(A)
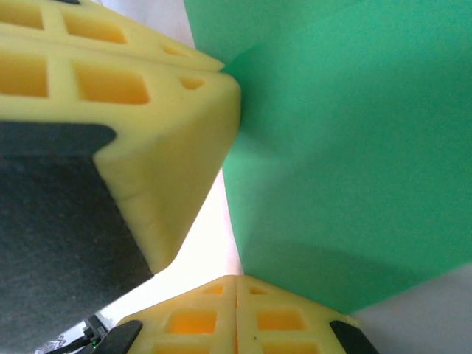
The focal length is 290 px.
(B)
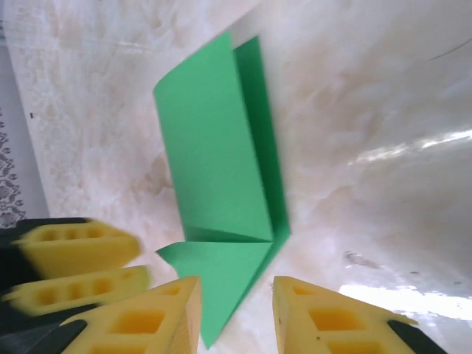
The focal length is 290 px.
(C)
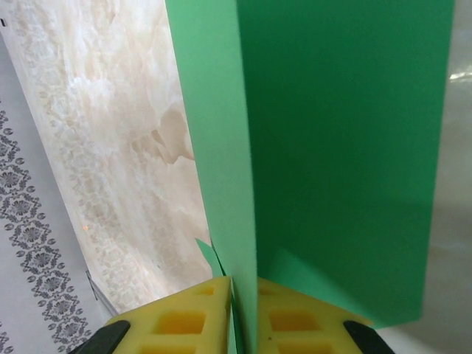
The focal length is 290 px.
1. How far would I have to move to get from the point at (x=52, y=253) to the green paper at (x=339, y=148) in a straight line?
68.5 centimetres.
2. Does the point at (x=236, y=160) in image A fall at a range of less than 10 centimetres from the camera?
Yes.
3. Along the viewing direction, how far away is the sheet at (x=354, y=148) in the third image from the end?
5.5 centimetres.
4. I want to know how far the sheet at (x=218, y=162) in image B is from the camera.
16.4 centimetres.
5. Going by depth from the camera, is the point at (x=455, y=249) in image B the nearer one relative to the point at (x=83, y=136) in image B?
Yes.
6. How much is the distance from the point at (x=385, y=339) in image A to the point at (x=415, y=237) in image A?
2.5 centimetres.
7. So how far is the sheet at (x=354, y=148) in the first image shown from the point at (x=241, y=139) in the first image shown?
3.0 centimetres.
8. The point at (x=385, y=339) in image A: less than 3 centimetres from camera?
No.
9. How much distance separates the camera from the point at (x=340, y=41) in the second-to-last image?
10.8 centimetres.
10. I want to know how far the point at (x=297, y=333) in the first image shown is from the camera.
5.9 centimetres.
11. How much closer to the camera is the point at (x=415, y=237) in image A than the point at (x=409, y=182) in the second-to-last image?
4.7 centimetres.
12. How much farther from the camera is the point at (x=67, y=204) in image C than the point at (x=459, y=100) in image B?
43.1 centimetres.
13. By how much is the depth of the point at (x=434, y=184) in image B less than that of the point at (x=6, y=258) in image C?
45.9 centimetres.
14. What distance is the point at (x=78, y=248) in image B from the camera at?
15.7 centimetres.
